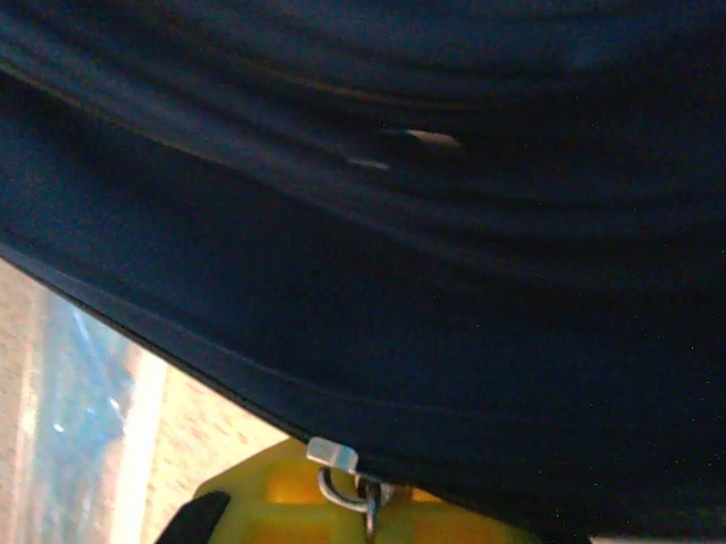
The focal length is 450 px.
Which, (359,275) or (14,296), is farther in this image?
(14,296)

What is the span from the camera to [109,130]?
115 millimetres

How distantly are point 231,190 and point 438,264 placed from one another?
5.4 cm

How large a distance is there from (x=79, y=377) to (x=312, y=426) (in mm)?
182

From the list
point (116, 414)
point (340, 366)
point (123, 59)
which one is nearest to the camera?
point (340, 366)

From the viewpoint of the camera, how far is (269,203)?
11.0cm

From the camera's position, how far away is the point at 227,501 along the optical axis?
6.1 cm

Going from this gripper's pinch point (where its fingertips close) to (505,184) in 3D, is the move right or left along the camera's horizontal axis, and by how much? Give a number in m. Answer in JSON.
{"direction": "right", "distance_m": 0.030}

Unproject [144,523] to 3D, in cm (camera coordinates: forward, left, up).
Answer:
(19.8, 9.9, -11.1)

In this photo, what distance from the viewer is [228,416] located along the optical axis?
0.568 ft

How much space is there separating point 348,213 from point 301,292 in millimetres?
22

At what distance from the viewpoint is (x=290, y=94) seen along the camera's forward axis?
0.106 metres

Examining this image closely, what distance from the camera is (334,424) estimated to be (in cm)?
7.7

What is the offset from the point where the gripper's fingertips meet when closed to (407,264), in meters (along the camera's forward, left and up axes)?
(0.009, -0.008, 0.037)

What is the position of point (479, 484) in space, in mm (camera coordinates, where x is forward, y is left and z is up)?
(66, -17, -31)

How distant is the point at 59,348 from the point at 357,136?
0.635 ft

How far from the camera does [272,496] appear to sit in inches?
2.66

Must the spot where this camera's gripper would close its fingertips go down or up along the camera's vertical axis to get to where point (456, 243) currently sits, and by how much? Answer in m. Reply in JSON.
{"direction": "up", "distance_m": 0.042}

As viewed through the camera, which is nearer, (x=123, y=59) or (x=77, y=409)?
(x=123, y=59)

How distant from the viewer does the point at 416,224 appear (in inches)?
3.98

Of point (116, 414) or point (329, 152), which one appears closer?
point (329, 152)

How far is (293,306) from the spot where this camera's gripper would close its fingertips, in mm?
33

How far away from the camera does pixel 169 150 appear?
0.114m

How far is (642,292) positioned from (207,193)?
0.102m

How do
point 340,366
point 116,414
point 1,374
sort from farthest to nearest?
point 1,374
point 116,414
point 340,366

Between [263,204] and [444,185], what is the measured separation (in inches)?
1.73

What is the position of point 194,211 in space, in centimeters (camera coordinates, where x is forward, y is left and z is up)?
(11.0, 4.2, 1.6)
